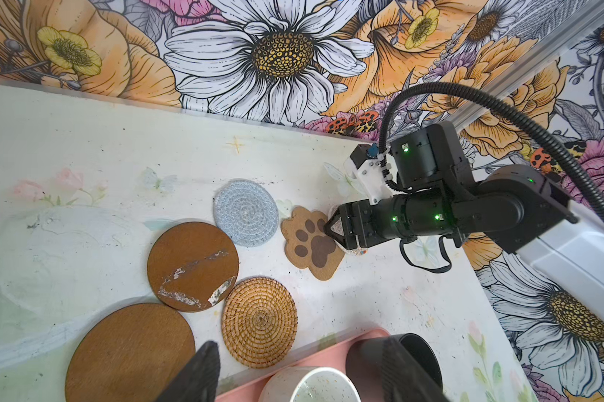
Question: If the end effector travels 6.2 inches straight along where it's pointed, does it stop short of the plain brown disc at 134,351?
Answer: Nope

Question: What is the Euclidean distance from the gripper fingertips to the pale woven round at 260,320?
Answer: 10.3 inches

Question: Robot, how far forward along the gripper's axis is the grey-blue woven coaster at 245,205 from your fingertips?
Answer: 11.9 inches

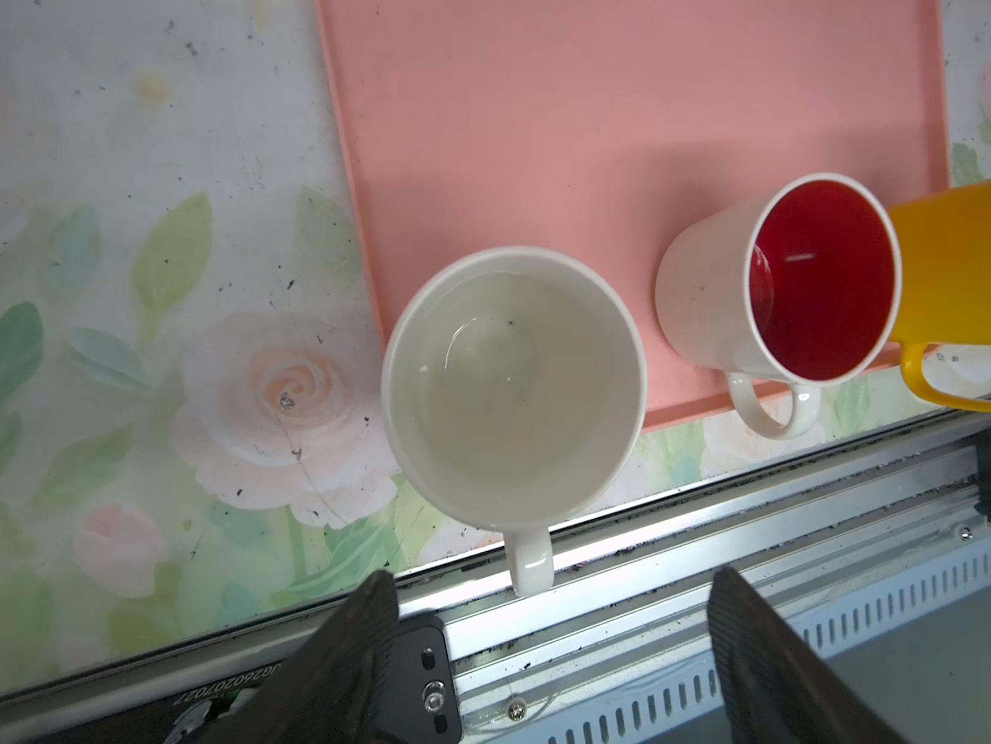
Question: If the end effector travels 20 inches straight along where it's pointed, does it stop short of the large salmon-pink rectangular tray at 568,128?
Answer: Nope

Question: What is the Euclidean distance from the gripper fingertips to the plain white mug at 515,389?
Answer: 5.6 inches

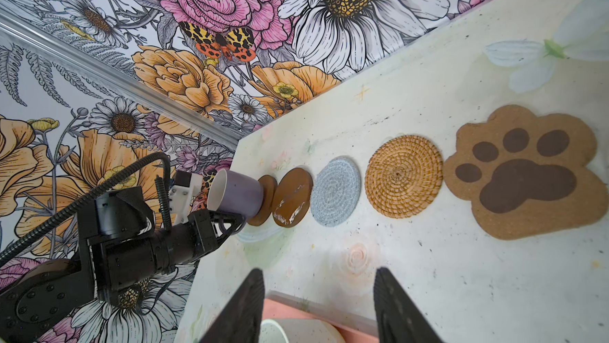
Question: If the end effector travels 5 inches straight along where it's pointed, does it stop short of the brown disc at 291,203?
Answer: Yep

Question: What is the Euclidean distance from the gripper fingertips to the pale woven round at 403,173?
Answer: 9.3 inches

